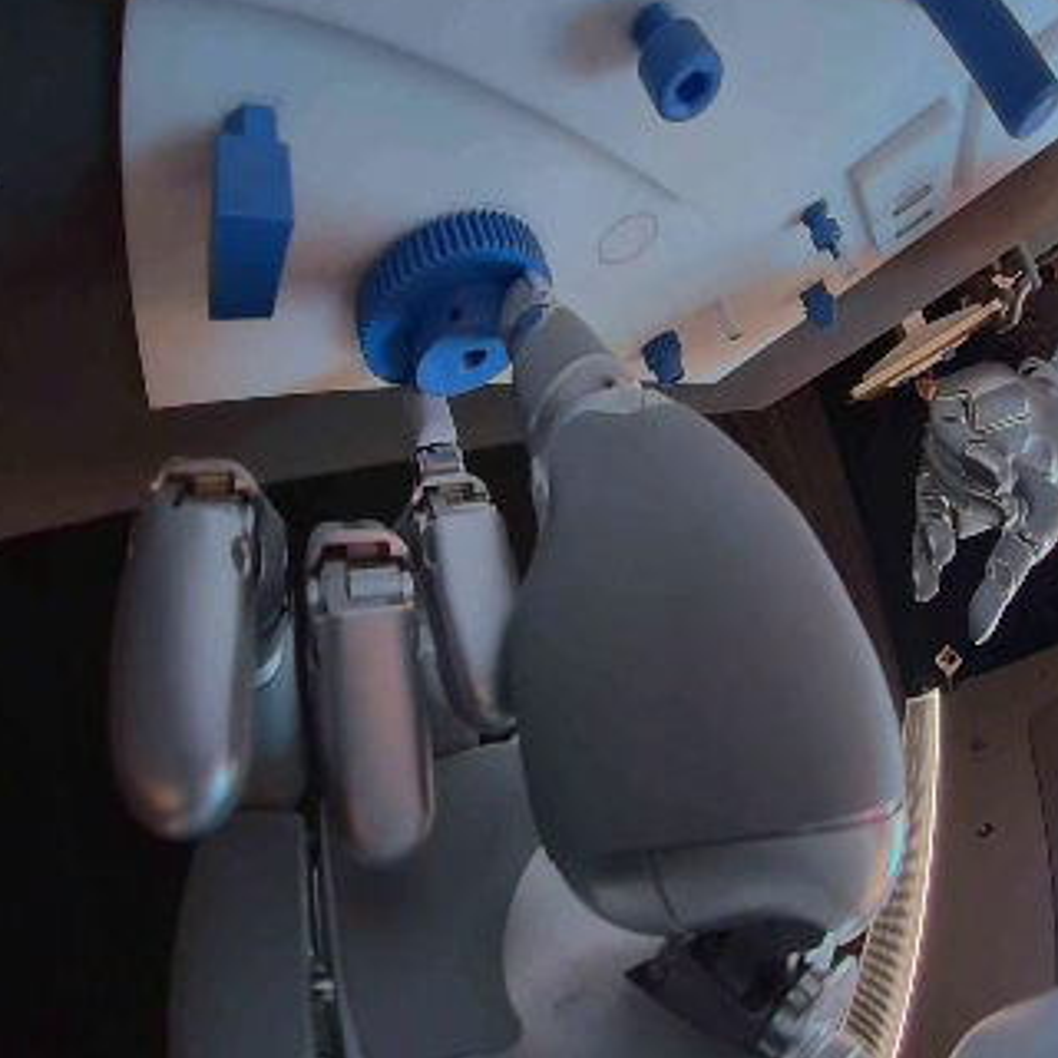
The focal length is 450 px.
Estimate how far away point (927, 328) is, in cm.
115.9
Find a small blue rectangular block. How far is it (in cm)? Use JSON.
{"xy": [252, 209], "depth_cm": 5.3}
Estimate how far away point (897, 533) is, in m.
2.079
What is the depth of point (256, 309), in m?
0.066
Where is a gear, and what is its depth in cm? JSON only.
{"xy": [454, 302], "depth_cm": 11.0}
